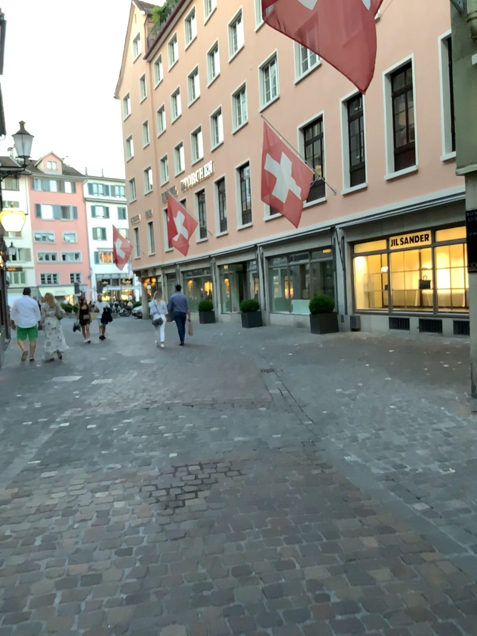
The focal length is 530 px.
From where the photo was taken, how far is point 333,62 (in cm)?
475

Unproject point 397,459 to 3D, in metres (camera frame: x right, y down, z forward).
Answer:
(1.20, 1.12, 4.02)

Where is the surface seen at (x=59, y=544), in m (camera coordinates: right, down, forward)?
(-0.96, 1.26, 2.89)

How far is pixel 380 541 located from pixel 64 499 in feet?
6.66

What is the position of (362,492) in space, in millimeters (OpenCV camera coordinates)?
(806, 1164, 3432)

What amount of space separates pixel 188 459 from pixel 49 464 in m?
1.12

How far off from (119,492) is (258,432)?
1.68 metres

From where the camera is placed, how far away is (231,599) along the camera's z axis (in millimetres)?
2277

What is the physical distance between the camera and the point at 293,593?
229 cm

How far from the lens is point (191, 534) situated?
2.90 meters

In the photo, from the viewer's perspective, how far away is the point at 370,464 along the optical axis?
155 inches

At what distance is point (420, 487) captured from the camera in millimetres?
3467

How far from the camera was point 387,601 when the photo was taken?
2.21 m

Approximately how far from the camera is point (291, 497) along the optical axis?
3.38 m

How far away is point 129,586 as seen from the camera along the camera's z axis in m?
2.42
